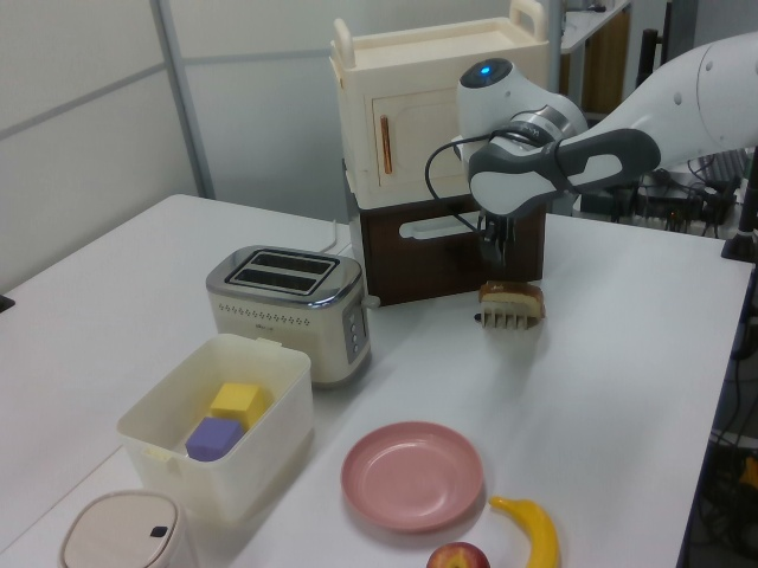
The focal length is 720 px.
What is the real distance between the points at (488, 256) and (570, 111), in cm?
29.5
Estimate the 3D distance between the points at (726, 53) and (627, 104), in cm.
10.9
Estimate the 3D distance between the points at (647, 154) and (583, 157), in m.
0.069
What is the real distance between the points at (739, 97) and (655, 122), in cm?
8.7
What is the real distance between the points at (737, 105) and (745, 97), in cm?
1.1
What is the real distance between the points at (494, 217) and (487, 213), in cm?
1.2
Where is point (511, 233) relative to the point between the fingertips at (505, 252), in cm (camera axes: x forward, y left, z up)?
-0.2, -1.0, 3.2
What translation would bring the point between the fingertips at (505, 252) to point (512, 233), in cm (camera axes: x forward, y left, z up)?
-0.3, -1.1, 3.2
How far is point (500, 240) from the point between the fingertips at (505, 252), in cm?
7.3
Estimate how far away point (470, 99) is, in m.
0.940
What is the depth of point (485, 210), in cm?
109.4
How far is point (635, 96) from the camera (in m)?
0.761
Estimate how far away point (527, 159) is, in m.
0.846
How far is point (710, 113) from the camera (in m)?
0.694
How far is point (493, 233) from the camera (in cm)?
110.3
